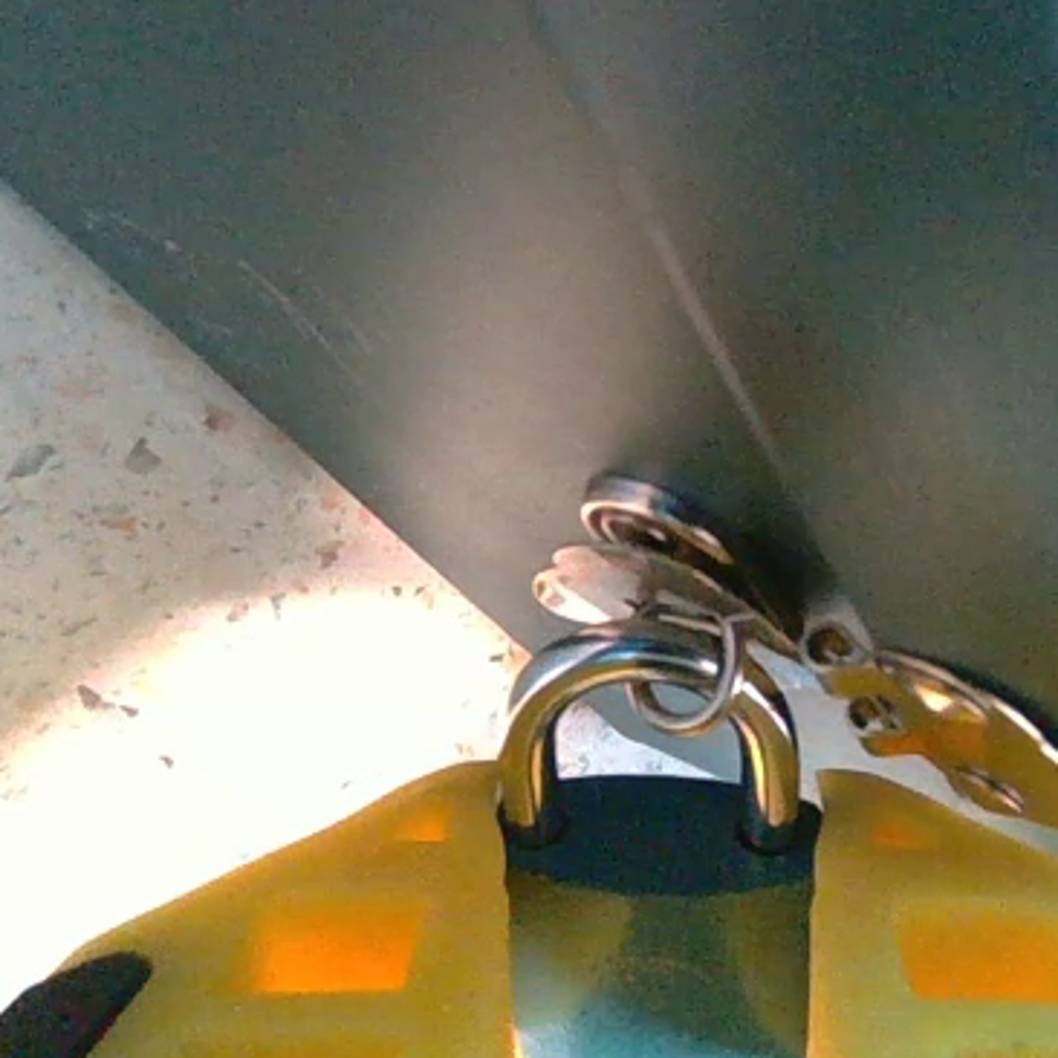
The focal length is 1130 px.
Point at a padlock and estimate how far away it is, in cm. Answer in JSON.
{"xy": [657, 888], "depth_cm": 7.1}
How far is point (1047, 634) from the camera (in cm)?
6.5
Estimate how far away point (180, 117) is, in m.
0.063
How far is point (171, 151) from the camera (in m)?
0.067
